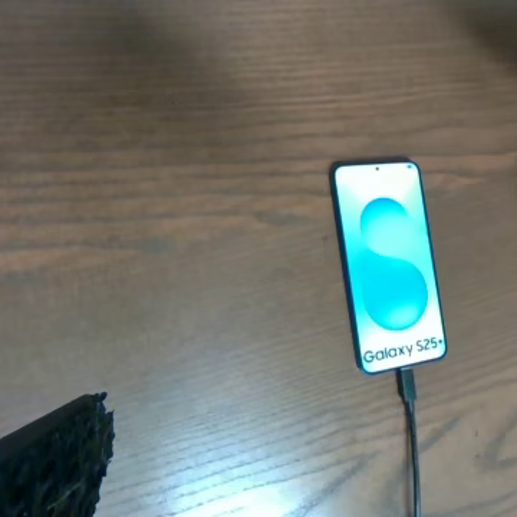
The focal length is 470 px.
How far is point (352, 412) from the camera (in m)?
0.342
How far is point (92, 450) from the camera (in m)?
0.088
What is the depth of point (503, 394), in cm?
39.0
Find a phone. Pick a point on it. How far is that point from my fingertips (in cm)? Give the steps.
Where the fingertips would meet: pixel (320, 424), depth ~ 9.5 cm
Phone: pixel (376, 185), depth ~ 35.9 cm
Forward = object depth - fingertip depth = 35.9 - 9.5 = 26.4 cm
Right of the fingertips ~ 4.1 cm
Down from the fingertips ~ -9.0 cm
Total distance = sqrt(forward**2 + right**2 + down**2) = sqrt(26.4**2 + 4.1**2 + (-9.0)**2) = 28.2 cm
